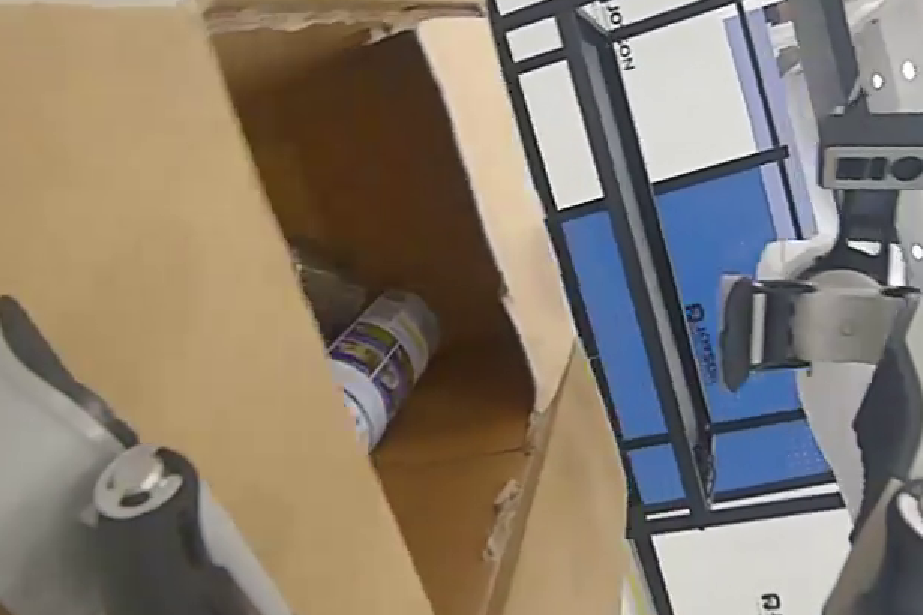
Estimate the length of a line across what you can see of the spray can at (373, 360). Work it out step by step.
True span ≈ 5.4 cm
Edge pixels: (338, 338), (413, 385)
Span in pixels = √((413 − 338)² + (385 − 338)²) = 89 px
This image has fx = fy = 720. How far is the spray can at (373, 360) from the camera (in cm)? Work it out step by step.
Depth = focal length × true span / span in pixels = 720 × 5.4 / 89 = 43.7 cm
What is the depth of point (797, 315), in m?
0.40
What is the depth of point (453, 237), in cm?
45.2
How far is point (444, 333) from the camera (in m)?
0.49
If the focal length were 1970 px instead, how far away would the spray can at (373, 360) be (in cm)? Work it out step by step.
Depth = focal length × true span / span in pixels = 1970 × 5.4 / 89 = 119.5 cm
